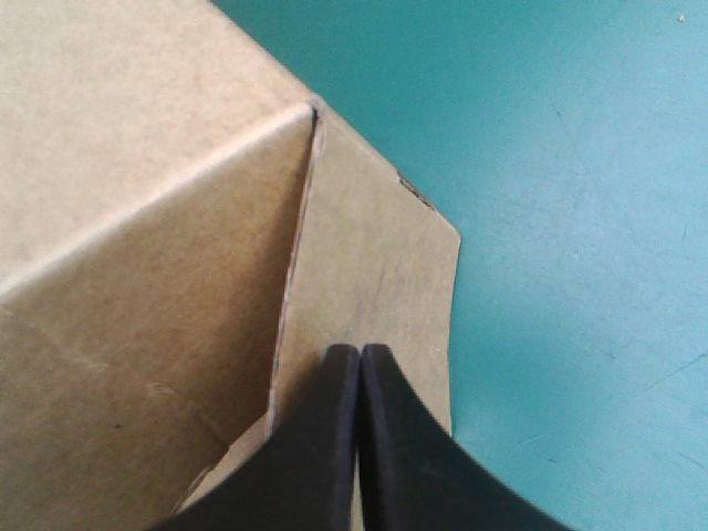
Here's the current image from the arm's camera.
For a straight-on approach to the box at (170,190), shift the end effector 3.2 cm to the left and 4.9 cm up.
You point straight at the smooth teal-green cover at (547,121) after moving 9.5 cm to the right and 3.2 cm up.
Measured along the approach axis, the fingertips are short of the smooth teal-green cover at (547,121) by 17.6 cm.
